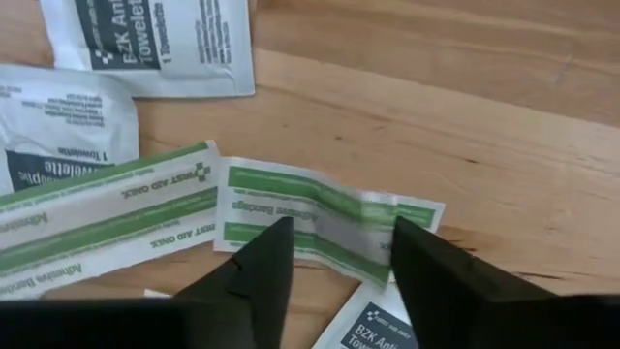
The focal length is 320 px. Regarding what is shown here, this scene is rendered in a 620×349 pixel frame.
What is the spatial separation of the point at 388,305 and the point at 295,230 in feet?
0.162

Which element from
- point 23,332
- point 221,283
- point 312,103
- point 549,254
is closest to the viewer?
point 23,332

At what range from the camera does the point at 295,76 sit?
0.085m

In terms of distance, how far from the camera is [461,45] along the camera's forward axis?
0.276 feet

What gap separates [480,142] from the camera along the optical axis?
9.4cm

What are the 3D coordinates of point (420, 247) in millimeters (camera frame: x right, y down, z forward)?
(27, 18, 81)

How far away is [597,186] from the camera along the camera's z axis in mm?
105

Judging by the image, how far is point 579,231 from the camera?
110mm

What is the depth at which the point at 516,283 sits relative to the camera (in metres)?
0.062

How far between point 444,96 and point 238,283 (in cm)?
7.2

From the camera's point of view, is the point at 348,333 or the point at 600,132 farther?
the point at 348,333

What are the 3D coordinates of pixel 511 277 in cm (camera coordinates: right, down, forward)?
(4.0, 2.1, 6.5)

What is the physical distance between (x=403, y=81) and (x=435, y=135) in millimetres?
19

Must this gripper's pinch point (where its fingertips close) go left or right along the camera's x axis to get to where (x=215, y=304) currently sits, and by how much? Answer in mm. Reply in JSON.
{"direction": "left", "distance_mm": 24}

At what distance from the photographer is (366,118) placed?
9.0 cm

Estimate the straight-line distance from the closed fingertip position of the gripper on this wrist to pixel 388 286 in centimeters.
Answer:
2.9

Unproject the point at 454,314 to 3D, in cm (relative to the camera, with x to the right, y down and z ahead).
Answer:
(2.9, 2.9, 6.6)

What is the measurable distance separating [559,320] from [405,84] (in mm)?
64

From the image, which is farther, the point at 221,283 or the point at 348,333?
the point at 348,333

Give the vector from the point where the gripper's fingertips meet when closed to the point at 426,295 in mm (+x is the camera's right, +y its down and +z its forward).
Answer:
(17, 11, -31)

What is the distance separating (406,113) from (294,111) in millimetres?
32

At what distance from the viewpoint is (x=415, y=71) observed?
86 millimetres

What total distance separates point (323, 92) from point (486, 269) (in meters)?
0.059

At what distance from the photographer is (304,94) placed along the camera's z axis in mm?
87

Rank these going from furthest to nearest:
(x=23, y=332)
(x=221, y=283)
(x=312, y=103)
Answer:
(x=312, y=103) > (x=221, y=283) > (x=23, y=332)

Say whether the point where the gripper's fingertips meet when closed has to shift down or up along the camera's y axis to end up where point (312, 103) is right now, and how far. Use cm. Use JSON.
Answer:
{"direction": "up", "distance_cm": 3.9}

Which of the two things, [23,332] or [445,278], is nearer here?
[23,332]
